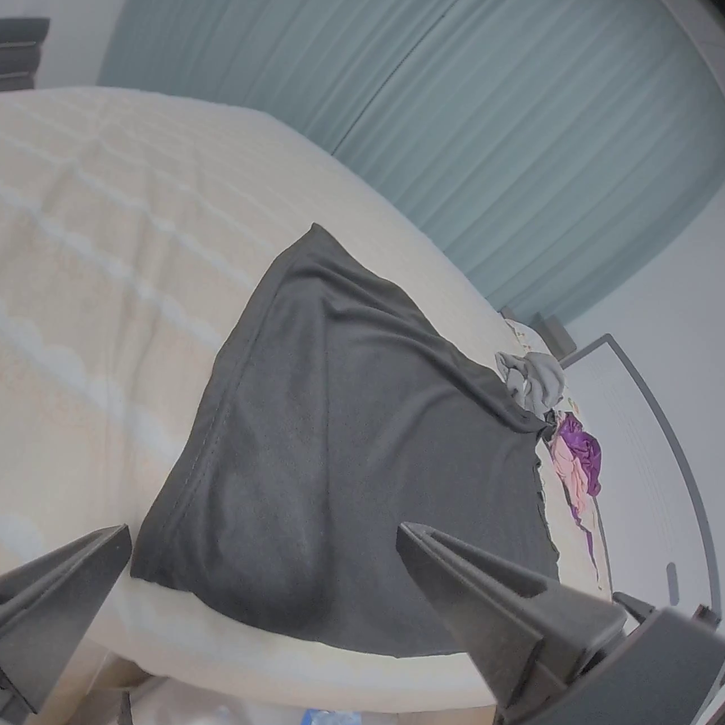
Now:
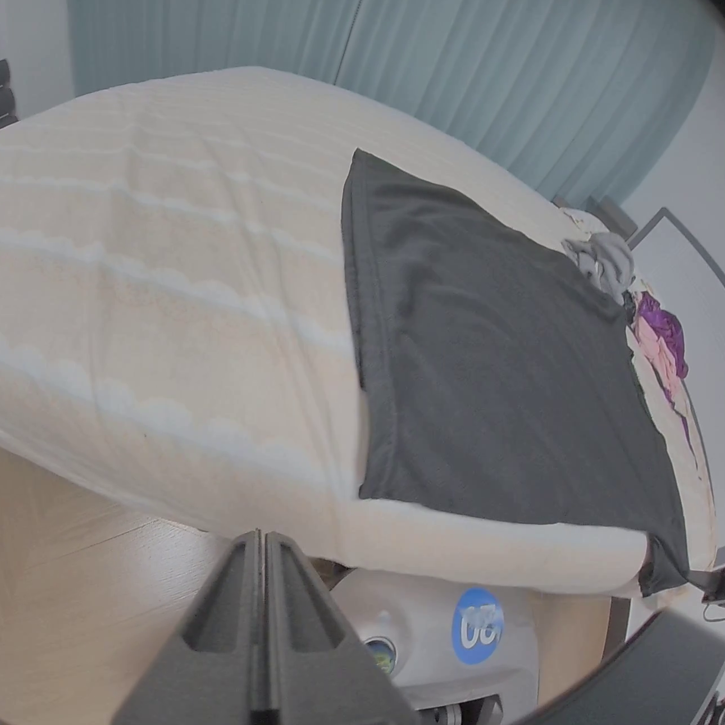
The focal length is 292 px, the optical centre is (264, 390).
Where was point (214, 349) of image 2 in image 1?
[34, 432]
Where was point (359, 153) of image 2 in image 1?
[315, 228]
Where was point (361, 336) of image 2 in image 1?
[210, 447]
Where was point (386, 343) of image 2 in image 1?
[236, 462]
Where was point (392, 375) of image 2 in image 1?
[228, 503]
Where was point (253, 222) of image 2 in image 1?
[146, 284]
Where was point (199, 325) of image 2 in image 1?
[29, 400]
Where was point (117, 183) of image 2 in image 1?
[34, 201]
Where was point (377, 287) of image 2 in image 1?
[253, 390]
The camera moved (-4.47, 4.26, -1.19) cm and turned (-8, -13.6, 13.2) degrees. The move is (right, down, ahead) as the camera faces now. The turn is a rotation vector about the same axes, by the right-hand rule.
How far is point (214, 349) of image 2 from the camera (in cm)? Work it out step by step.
Same point in image 1: (34, 432)
Lens distortion: too large to triangulate
Depth ~ 14.6 cm
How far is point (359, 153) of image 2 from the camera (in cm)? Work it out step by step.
Same point in image 1: (315, 228)
Lens distortion: too large to triangulate
Depth ~ 31.6 cm
